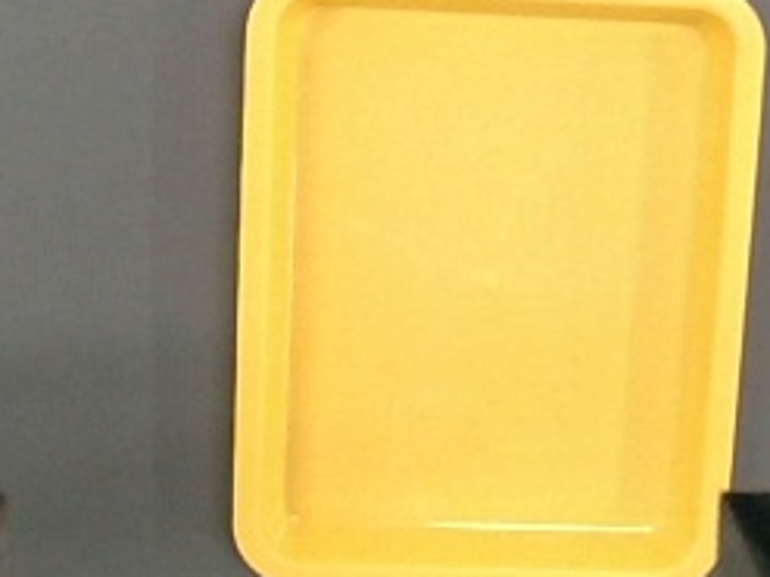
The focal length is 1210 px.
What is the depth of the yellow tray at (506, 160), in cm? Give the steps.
Physical size ≈ 26.4 cm
Edges: (241, 272), (742, 292)
Apparent size = √((742 − 241)² + (292 − 272)²) = 501 px
Depth = focal length × physical size / apparent size = 1210 × 26.4 / 501 = 63.8 cm
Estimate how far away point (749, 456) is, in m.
0.678
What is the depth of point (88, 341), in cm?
65.7
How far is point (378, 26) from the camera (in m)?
0.638
